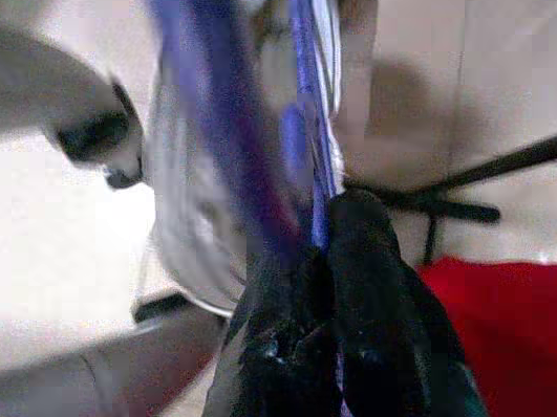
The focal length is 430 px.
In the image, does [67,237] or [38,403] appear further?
[67,237]

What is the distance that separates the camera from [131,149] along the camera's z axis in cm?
52.5

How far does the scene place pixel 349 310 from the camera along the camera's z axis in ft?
0.200

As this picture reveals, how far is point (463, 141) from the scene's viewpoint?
82.5cm

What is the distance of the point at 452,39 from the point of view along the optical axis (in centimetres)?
85.0

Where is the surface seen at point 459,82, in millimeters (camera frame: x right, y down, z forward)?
(375, -261, 839)

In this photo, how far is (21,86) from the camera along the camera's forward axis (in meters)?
0.359

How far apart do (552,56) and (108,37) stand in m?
0.920

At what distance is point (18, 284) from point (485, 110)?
99.3 centimetres

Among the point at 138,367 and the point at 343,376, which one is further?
the point at 138,367

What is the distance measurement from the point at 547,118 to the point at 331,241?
946 mm

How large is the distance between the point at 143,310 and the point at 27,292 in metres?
0.522

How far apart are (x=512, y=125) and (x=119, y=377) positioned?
836mm

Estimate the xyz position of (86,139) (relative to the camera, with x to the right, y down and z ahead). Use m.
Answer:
(-0.207, -0.074, 0.460)

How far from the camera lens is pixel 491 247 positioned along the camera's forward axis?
0.801m

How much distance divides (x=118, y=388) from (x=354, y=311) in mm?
316

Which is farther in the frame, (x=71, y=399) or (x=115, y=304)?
(x=115, y=304)

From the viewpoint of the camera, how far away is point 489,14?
85.7cm

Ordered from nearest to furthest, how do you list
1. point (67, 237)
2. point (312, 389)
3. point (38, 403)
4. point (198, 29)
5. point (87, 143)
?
point (312, 389) < point (198, 29) < point (38, 403) < point (87, 143) < point (67, 237)

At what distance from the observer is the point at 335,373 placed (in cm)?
6.4

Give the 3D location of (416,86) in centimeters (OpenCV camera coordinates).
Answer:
(28.4, -25.0, 83.9)

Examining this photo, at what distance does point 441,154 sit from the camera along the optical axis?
82.4 centimetres

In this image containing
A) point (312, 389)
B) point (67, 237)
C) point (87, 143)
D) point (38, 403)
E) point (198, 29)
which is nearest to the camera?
point (312, 389)
